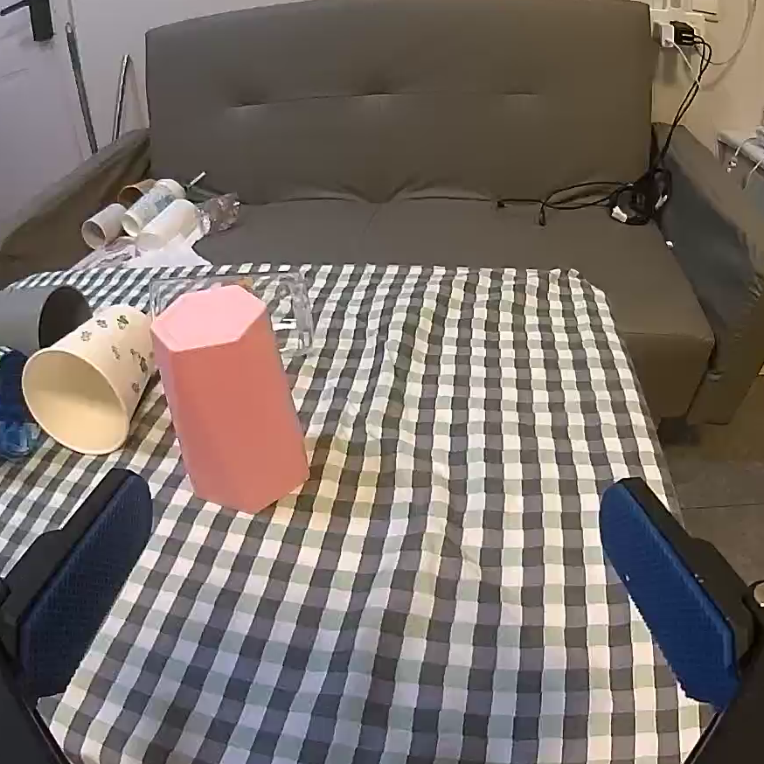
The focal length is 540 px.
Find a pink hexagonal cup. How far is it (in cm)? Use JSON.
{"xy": [233, 397], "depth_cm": 22.3}
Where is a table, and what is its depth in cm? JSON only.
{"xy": [423, 607], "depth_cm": 20.1}
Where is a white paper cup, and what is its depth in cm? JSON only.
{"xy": [89, 376], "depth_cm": 28.6}
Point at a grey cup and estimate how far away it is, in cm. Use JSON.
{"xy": [16, 319], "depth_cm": 30.3}
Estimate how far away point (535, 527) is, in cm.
23.2
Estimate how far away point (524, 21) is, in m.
0.957
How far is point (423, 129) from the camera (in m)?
1.080
